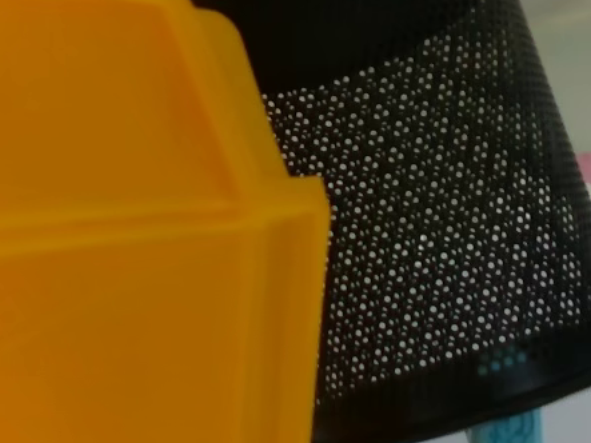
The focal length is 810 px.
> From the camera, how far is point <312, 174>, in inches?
Estimated at 6.5 in.
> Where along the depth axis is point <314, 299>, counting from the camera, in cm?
12.3 cm.
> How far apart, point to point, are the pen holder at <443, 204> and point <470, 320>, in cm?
The distance is about 2.3 cm.
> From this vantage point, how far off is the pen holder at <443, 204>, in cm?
I'd estimate 15.9 cm.
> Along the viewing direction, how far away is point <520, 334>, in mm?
Close to 155 mm.
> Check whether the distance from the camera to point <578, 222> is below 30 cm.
Yes.
